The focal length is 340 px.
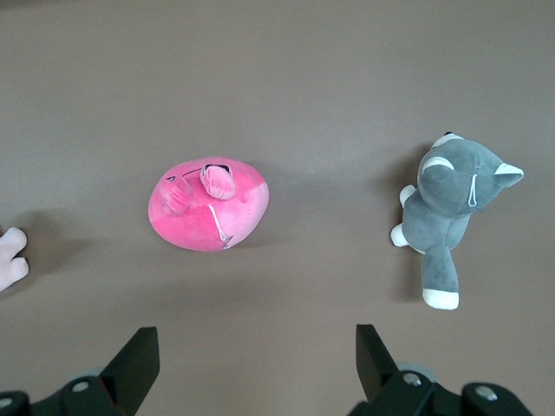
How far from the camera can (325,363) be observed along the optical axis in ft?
2.075

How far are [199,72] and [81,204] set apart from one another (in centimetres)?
32.3

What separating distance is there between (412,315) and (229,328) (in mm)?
344

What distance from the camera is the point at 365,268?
2.041 feet

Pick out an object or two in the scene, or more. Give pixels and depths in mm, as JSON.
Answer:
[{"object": "pink toy", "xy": [209, 204], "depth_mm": 458}, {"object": "grey-and-white plush dog", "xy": [451, 206], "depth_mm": 488}]

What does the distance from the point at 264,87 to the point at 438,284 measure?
0.438 metres

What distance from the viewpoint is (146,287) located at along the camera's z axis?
62.2cm

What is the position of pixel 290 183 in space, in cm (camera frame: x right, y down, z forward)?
(2.0, -4.7, 61.3)

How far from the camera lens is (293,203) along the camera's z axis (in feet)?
2.017

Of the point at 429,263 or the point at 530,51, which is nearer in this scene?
the point at 429,263

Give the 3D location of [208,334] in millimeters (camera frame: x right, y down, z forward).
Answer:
(-134, 234, 628)

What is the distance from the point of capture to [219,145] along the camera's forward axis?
60.7 centimetres

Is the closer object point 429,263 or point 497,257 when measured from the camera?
point 429,263

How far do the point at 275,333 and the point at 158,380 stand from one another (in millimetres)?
241

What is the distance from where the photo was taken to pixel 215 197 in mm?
442

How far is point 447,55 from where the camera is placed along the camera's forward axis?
0.599 metres

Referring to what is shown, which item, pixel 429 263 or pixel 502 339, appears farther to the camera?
pixel 502 339

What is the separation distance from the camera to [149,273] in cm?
62.1
